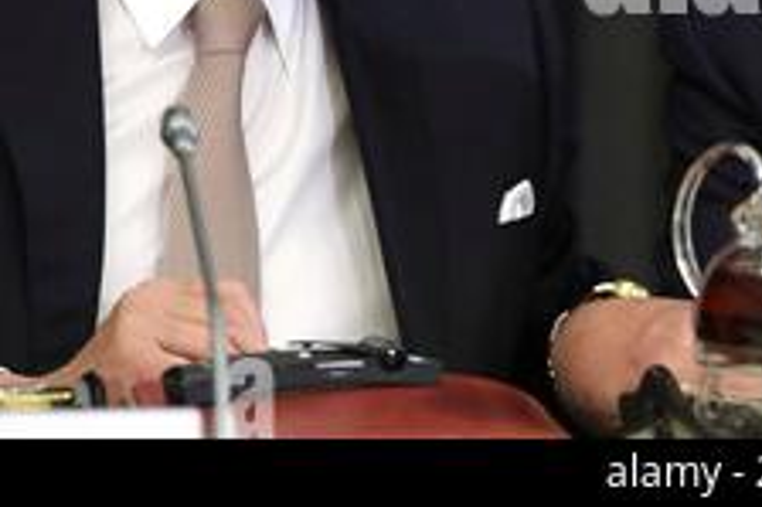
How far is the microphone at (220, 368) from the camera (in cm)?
423.1
